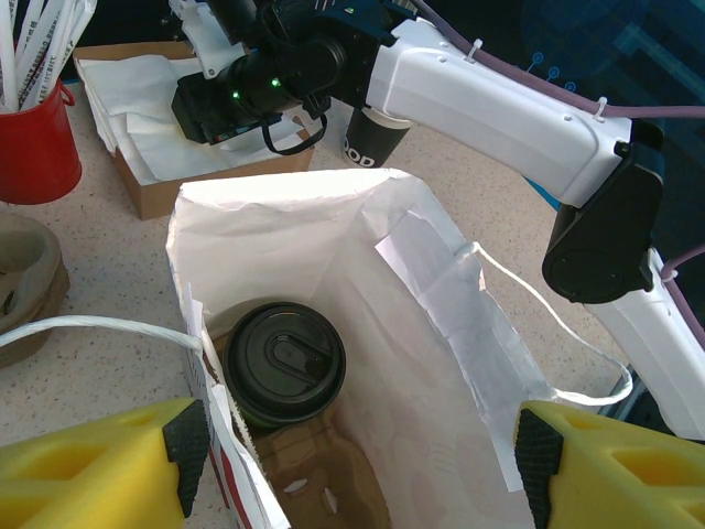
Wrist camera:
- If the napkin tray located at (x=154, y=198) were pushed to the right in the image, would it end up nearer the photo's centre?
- yes
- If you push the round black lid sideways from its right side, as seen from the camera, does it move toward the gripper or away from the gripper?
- away from the gripper
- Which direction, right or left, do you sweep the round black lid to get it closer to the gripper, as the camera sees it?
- right
